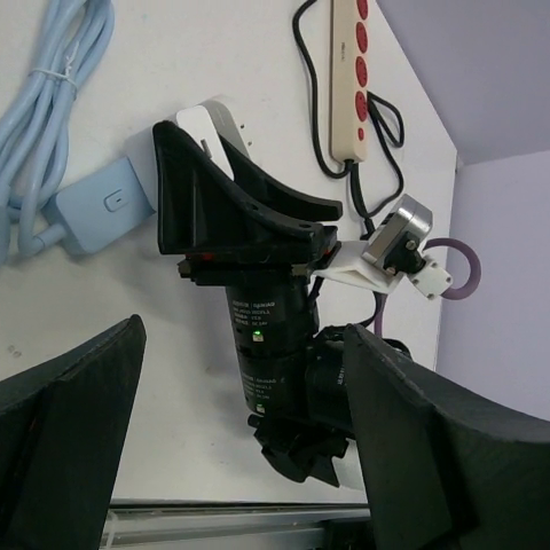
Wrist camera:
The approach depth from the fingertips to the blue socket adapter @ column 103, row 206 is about 14 cm.
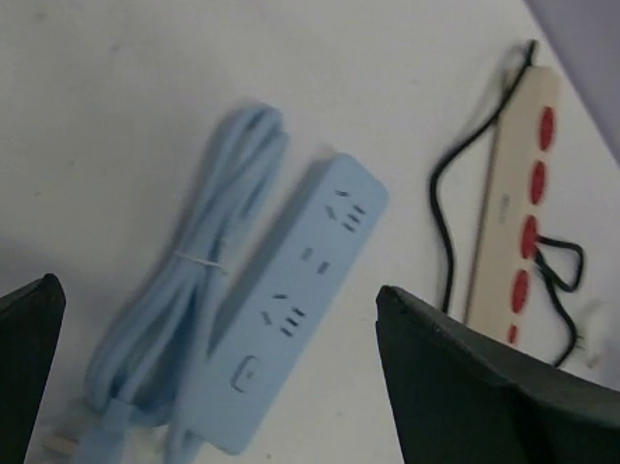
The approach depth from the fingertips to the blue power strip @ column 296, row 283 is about 8 cm.
